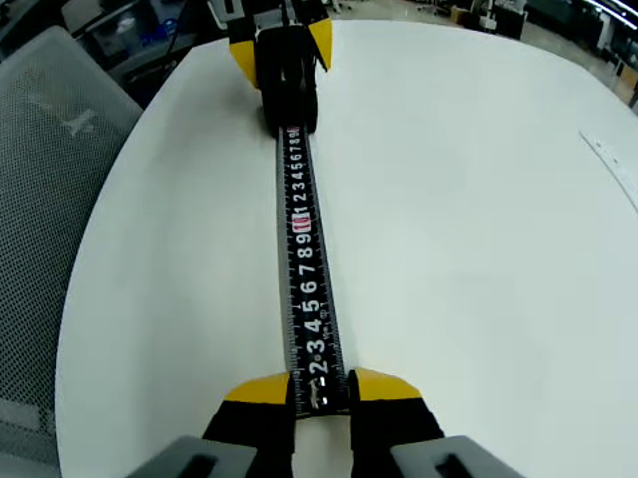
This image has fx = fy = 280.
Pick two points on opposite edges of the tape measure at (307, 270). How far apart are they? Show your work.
Real span ≈ 2.4 cm
Edges: (282, 275), (328, 267)
Span in the image = √((328 - 282)² + (275 - 267)²) = 47 px
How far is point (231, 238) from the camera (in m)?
0.17
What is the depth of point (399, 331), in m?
0.14
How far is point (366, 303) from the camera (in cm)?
14.7
